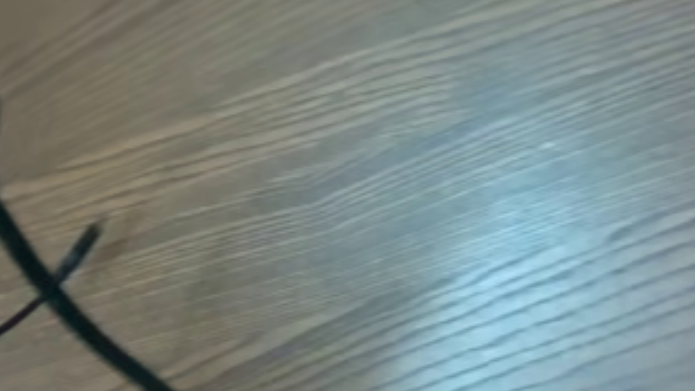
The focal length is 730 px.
Q1. I'd like the distance from the camera to the surface at 545,117. [centimeters] Reply in plain English.
A1. The z-distance from the camera to the surface at 545,117 is 44.4 centimetres.

Q2. Tell me the distance between the camera and the surface at 142,126. [centimeters] Reply in plain English.
A2. The surface at 142,126 lies at roughly 53.2 centimetres from the camera.

Q3. Give the depth of the surface at 554,230 relative to the camera. [centimeters] Reply in plain English.
A3. Measured from the camera, the surface at 554,230 is 42.8 centimetres away.

Q4. What distance is the surface at 205,315 from the camera at, in centimeters? Reply in plain English.
A4. In camera coordinates, the surface at 205,315 has a depth of 48.4 centimetres.

Q5. What distance separates the surface at 147,250 from the camera, in centimeters? Reply in plain English.
A5. The surface at 147,250 sits 50.8 centimetres from the camera.

Q6. What's the camera's distance to the surface at 531,151, in centimeters? Reply in plain English.
A6. The camera sees the surface at 531,151 at a depth of 44.2 centimetres.

